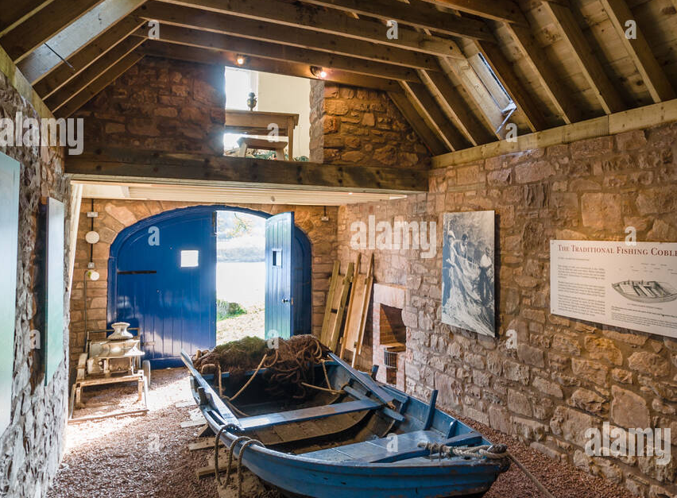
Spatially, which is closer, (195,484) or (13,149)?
(13,149)

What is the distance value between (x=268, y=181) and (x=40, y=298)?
225cm

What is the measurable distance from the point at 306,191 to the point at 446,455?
3.51 meters

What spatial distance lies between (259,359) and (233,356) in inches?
9.9

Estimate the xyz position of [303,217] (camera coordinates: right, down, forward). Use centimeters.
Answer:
(-51, -48, 808)

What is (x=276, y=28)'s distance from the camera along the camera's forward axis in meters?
4.19

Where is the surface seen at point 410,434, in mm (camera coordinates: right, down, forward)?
(480, 1222, 3219)

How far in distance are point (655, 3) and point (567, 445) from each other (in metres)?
3.16

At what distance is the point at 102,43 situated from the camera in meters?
3.73

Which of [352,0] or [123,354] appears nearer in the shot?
[352,0]

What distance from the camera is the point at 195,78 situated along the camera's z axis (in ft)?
15.9

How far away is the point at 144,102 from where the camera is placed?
472 centimetres

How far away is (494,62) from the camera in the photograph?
398 cm

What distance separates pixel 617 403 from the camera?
3364 millimetres

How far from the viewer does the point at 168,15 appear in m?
4.01

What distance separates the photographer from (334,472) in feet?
8.45

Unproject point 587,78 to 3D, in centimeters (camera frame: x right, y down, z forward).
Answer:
(175, -119, 342)

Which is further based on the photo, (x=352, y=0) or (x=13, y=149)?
(x=352, y=0)

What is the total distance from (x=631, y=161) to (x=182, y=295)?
6205mm

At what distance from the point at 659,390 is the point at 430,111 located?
331 cm

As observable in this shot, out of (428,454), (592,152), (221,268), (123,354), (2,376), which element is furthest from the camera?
(221,268)

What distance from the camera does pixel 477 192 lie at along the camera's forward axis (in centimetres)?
486

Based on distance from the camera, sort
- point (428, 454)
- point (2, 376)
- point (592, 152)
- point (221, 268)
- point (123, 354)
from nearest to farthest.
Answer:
point (2, 376) < point (428, 454) < point (592, 152) < point (123, 354) < point (221, 268)
